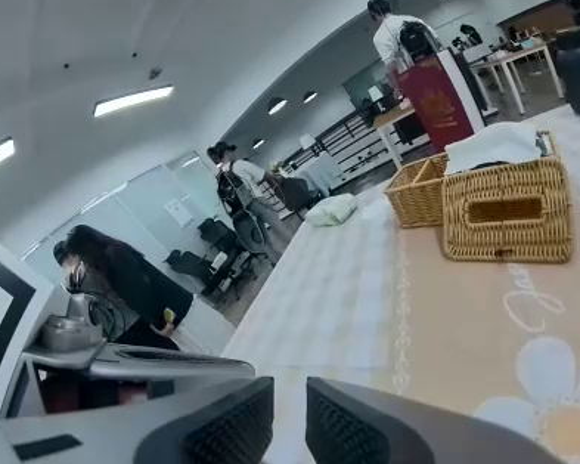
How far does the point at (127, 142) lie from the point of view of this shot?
329 cm
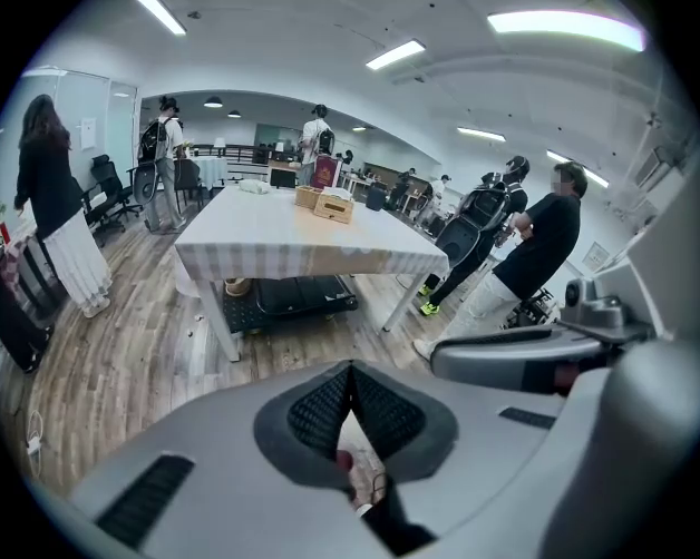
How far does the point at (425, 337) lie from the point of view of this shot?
145 cm
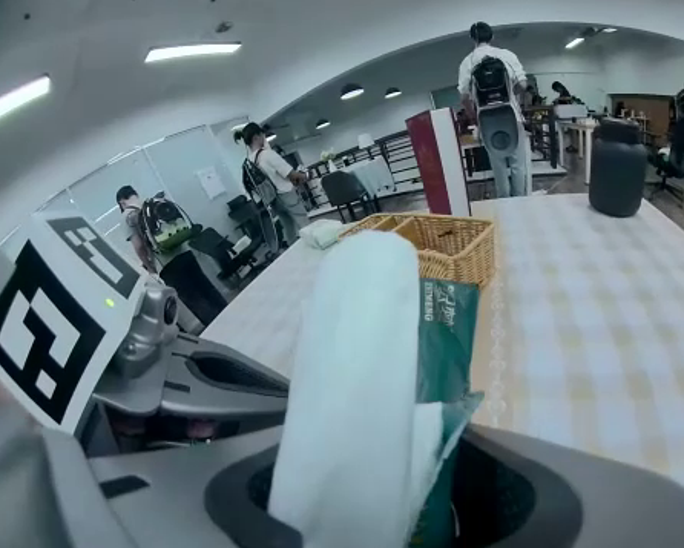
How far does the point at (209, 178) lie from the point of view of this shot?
339 cm
